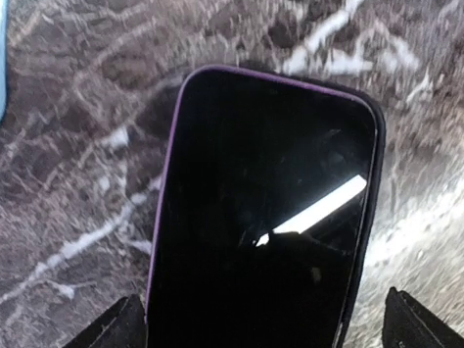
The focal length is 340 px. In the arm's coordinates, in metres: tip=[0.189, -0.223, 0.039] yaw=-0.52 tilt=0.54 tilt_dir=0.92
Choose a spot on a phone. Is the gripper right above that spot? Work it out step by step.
Phone: at (270, 187)
Going straight down, the gripper lands at: (261, 296)
Error right in the picture ≈ 0.004 m
Error up in the picture ≈ 0.039 m
Picture right, in the arm's axes = (cos(yaw), sin(yaw)) = (cos(-0.52), sin(-0.52)) = (0.868, -0.497)
Picture up, in the arm's axes = (-sin(yaw), cos(yaw)) = (0.497, 0.868)
Move = error right * picture right + error up * picture up = 0.004 * (0.868, -0.497) + 0.039 * (0.497, 0.868) = (0.023, 0.032) m
Goal = tip + move = (0.189, -0.223) + (0.023, 0.032) = (0.212, -0.191) m
Distance to move = sqrt(0.023^2 + 0.032^2) = 0.039 m
Lined up (within 0.02 m)? 0.039 >= 0.02, so no
